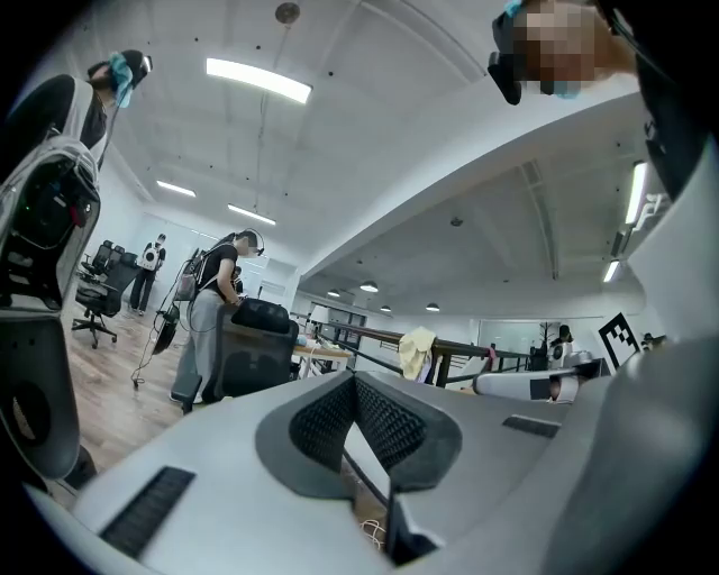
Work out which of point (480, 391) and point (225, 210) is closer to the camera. point (480, 391)
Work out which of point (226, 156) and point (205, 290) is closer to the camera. point (205, 290)
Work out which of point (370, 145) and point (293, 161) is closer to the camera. point (370, 145)
